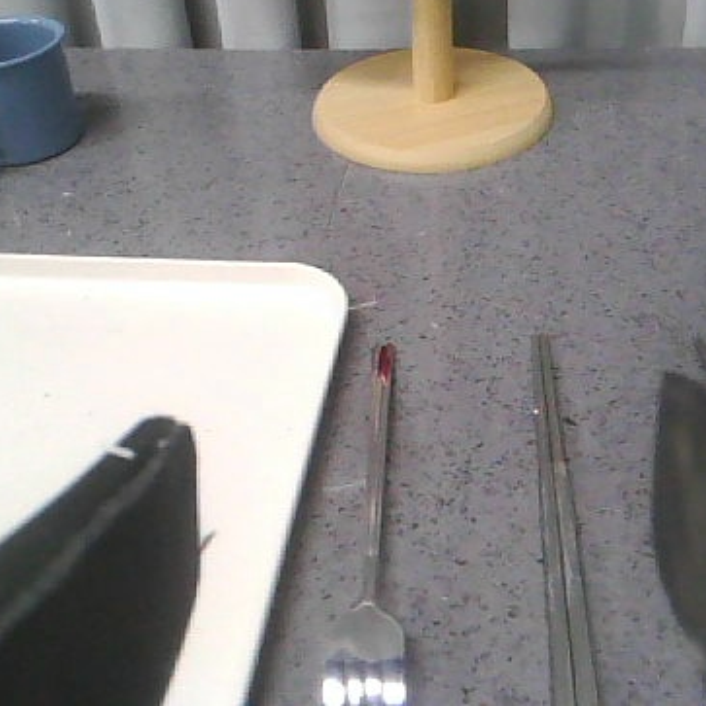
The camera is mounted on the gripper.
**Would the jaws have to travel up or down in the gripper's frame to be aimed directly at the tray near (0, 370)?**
Move the gripper down.

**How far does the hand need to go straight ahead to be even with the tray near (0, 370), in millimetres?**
I'd say 269 mm.

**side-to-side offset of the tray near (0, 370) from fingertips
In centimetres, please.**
About 18.3 cm left, I think.

